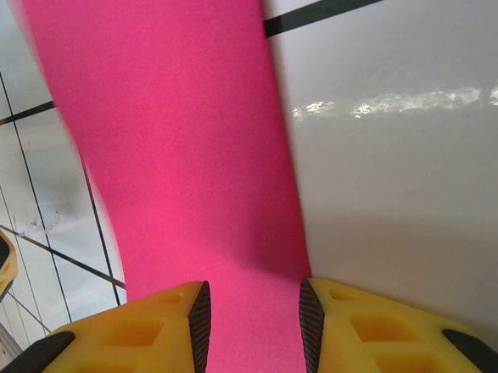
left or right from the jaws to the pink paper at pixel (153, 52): left
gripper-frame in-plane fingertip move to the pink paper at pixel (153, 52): left: 3 cm and up: 6 cm
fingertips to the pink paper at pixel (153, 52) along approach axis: 5 cm
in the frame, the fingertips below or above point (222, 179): below
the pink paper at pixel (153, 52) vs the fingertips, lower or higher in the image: higher
